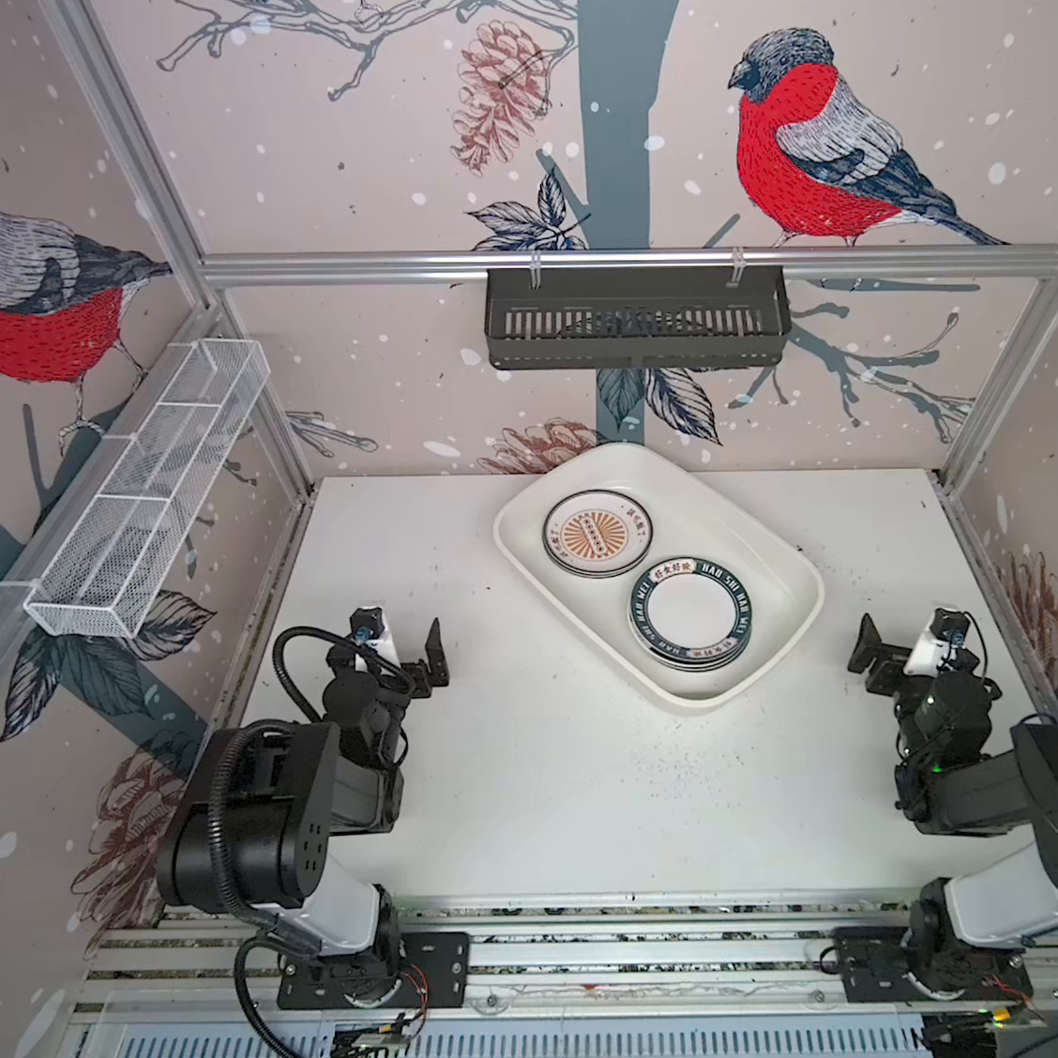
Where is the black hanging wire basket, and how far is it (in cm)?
(537, 318), 95.7 cm
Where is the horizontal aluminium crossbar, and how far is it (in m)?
(483, 269), 0.920 m
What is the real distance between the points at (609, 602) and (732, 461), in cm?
38.3
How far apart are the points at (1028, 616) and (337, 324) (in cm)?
116.4
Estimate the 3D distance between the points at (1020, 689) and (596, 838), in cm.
64.0
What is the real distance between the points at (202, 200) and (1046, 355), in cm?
121.9
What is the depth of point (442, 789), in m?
0.88
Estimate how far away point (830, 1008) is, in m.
0.73
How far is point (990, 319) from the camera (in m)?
1.03
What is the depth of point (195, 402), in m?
0.90
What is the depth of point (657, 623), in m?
1.01
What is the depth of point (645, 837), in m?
0.85
